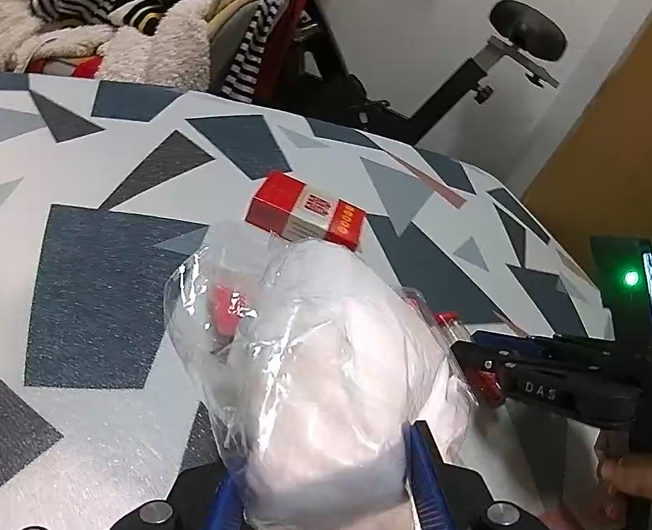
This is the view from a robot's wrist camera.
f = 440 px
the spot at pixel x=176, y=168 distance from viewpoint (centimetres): 36
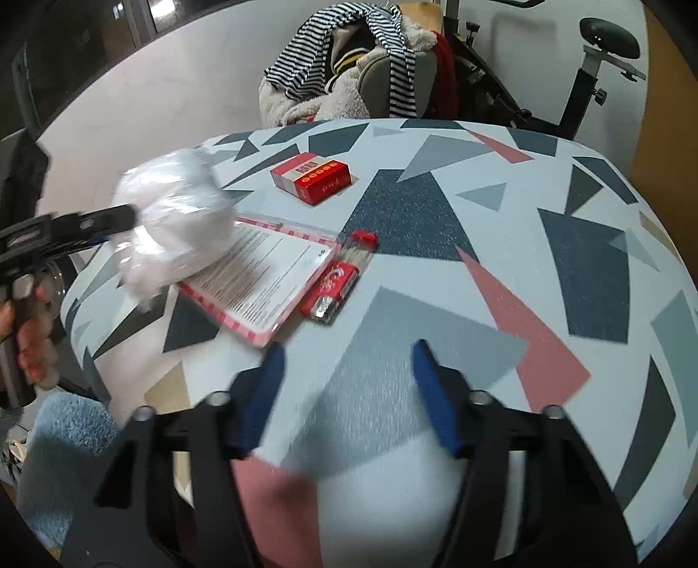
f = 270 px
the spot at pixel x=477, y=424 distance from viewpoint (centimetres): 7
